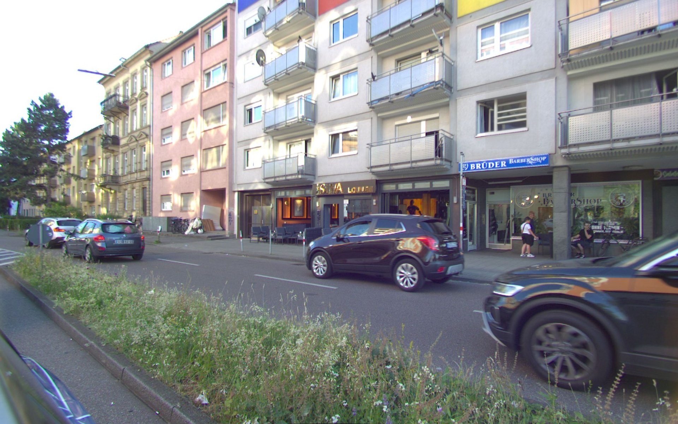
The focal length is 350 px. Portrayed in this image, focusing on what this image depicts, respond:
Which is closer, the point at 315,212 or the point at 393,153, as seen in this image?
the point at 393,153

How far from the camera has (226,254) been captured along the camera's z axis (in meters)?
15.8

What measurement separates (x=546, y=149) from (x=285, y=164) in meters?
12.0

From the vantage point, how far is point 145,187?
33.1 meters

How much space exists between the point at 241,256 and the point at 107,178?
29.6 metres

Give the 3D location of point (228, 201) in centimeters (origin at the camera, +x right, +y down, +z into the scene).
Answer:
(-708, -57, 2361)

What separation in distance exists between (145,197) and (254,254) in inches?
934

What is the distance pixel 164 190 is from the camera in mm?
30836

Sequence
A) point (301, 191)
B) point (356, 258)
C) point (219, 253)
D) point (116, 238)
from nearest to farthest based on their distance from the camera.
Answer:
point (356, 258) < point (116, 238) < point (219, 253) < point (301, 191)

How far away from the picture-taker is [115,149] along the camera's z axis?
3771cm

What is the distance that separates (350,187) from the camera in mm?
17164

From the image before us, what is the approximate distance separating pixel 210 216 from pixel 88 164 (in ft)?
95.2

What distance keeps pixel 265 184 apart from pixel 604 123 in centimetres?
1653

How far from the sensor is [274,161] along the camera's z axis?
19.6 m

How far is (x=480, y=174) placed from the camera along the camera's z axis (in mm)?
13987

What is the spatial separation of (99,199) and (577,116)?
46.9 metres

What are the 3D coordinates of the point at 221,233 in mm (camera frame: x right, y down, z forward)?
(-7966, 1528, 25034)

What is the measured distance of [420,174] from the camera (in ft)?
48.7

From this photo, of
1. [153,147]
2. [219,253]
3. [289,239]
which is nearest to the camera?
[219,253]

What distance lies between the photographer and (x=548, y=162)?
11657mm

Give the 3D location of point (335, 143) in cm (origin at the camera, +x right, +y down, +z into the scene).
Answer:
(12, -336, 1826)

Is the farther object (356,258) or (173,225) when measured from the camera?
(173,225)

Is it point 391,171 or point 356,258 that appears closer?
point 356,258
